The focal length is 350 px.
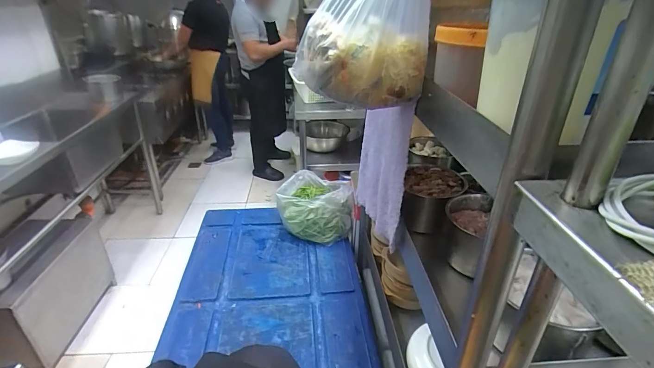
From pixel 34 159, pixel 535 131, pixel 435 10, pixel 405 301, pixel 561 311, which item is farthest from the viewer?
pixel 34 159

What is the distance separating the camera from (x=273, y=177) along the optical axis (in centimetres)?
274.4

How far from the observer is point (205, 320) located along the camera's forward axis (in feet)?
3.254

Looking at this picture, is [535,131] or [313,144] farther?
[313,144]

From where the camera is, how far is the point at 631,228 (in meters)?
0.223

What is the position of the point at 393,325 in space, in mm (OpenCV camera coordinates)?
(194, 411, 1016)

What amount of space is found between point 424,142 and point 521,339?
0.819 m

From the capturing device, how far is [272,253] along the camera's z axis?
1246 millimetres

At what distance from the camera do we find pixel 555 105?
0.934ft

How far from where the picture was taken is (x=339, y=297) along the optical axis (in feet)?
3.561

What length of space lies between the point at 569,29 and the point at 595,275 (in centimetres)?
17.3

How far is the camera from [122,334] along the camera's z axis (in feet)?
5.342

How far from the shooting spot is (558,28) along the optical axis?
0.257m

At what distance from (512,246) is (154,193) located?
2.475 m

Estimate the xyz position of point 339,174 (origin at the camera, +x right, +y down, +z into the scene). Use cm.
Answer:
(6.9, -5.1, 196.4)

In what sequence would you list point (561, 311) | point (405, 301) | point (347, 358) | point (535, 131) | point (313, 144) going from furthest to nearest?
1. point (313, 144)
2. point (405, 301)
3. point (347, 358)
4. point (561, 311)
5. point (535, 131)

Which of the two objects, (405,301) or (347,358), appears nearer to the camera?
(347,358)

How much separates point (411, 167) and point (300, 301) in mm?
527

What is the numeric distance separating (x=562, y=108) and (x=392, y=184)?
0.479 metres

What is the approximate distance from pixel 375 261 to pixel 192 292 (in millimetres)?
594

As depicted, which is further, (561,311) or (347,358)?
(347,358)

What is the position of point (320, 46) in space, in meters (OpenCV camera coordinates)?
(-0.010, -0.212, 0.537)

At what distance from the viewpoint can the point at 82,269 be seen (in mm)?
1592
